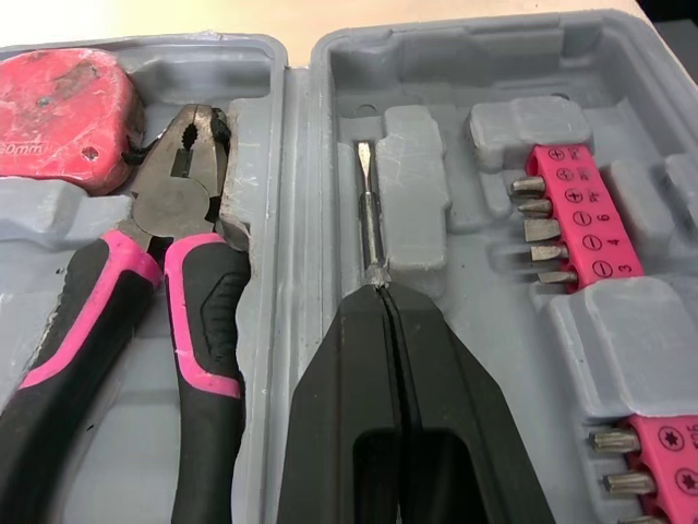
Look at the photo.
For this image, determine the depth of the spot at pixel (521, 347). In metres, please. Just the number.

0.106

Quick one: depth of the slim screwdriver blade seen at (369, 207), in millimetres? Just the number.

124

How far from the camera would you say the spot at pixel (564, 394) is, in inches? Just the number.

3.9

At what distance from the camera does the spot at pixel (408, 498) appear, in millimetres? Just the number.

61

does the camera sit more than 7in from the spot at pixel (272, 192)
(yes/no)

no

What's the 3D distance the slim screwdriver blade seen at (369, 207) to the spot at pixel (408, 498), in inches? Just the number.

3.2

